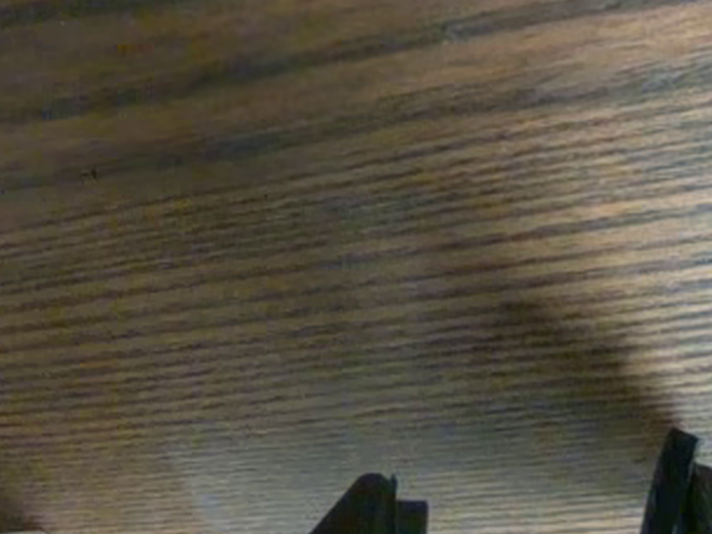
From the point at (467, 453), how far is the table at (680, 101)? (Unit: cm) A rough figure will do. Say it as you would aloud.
Six centimetres.
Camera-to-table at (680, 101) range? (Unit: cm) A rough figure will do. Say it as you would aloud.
Eight centimetres.
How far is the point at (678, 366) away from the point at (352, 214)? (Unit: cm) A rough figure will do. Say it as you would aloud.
Five centimetres.
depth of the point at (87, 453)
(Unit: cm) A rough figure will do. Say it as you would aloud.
Thirteen centimetres.
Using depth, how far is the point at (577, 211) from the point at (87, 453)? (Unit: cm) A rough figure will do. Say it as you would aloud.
Nine centimetres.
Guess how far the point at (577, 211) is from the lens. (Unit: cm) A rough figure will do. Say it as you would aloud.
Nine centimetres.
